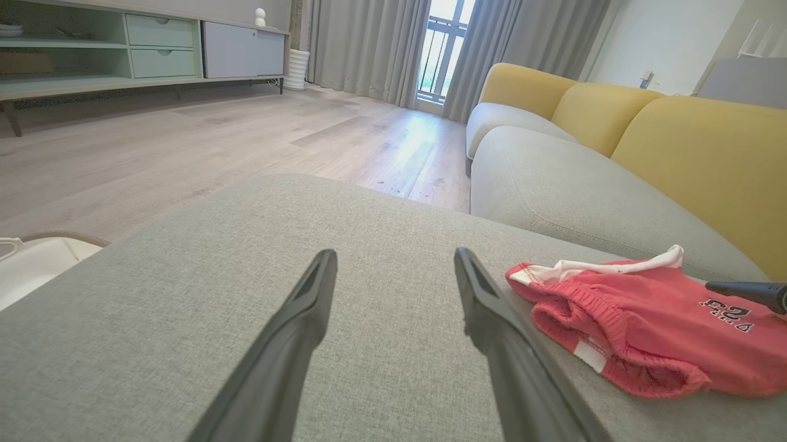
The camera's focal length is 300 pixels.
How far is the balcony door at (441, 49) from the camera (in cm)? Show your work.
True size ≈ 42.6 cm
Edges: (422, 46), (459, 53)
Apparent size = sqrt((459 - 422)^2 + (53 - 46)^2) = 38 px
Distance = focal length * true size / apparent size = 300 * 42.6 / 38 = 336.3 cm
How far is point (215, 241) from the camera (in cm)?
26.5
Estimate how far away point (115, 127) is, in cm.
131.5
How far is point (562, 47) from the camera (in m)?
2.913
